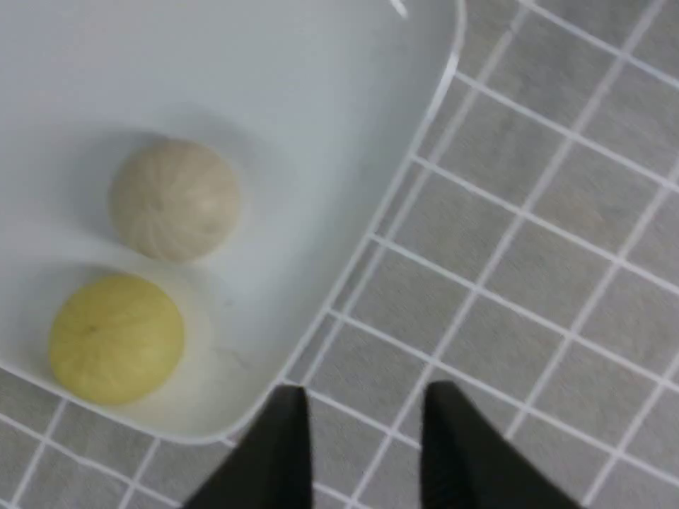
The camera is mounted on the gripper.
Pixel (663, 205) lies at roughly 277 millimetres from the camera.
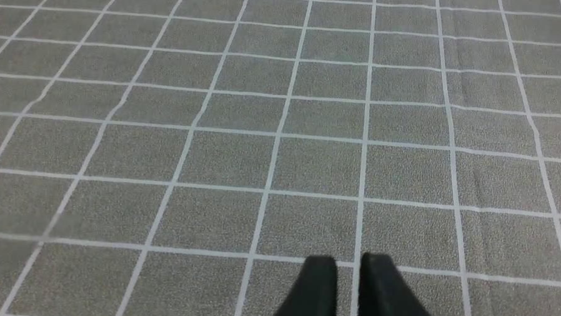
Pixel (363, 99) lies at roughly 341 millimetres from the camera.
